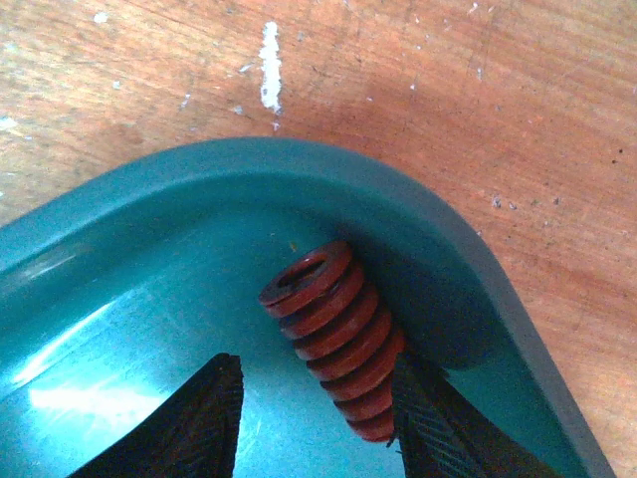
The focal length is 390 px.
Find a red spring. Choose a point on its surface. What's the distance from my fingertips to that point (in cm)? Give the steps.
Where the fingertips would meet: at (318, 370), depth ≈ 9.6 cm
Red spring: at (330, 313), depth ≈ 9.7 cm
Ahead = object depth - fingertip depth = 9.7 - 9.6 = 0.1 cm
Right of the fingertips ≈ 0.3 cm
Down from the fingertips ≈ -1.4 cm
Straight-line distance = sqrt(ahead^2 + right^2 + down^2) = sqrt(0.1^2 + 0.3^2 + (-1.4)^2) = 1.4 cm
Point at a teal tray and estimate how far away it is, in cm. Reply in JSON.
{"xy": [133, 278], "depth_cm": 11.1}
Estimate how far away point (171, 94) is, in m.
0.115
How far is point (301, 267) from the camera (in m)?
0.107
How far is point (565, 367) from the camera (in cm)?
15.4
